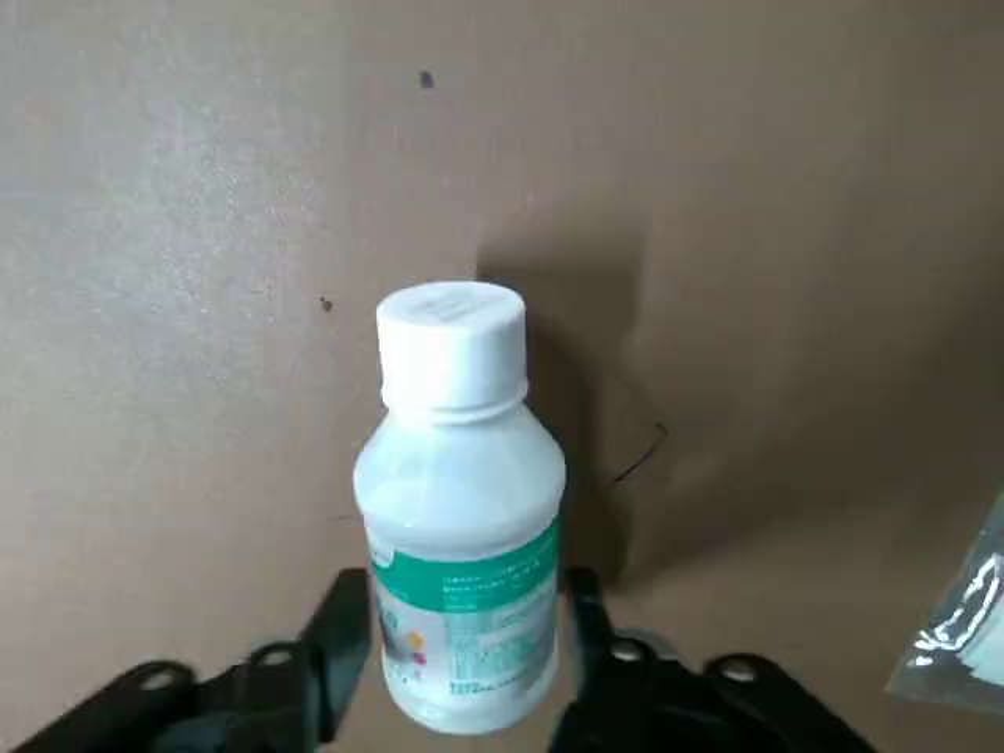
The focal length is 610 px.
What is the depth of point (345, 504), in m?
0.172
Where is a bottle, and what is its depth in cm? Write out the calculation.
Pixel: (458, 479)
Opposite edges: (360, 507), (557, 507)
Size in pixels = 557 - 360 = 197 px
True size ≈ 3.8 cm
Distance = focal length × true size / size in pixels = 610 × 3.8 / 197 = 11.8 cm
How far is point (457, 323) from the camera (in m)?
0.105
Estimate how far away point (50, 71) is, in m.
0.131
